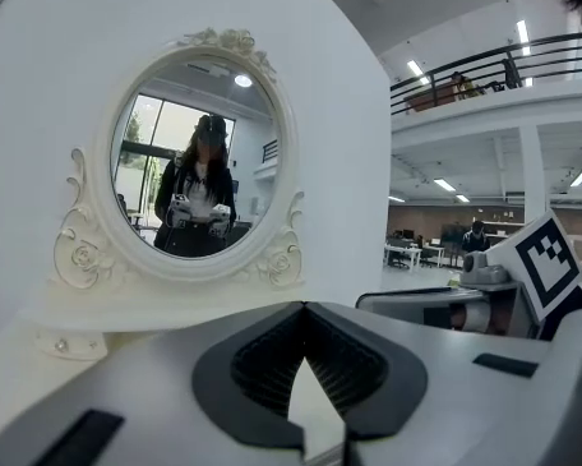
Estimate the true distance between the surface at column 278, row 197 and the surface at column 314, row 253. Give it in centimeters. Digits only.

23.7

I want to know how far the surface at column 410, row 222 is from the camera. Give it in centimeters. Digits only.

534.8

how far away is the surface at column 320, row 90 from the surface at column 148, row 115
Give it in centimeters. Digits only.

56.8

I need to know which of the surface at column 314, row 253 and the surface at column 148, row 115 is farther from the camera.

surface at column 314, row 253

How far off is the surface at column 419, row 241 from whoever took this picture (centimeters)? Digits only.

511.6

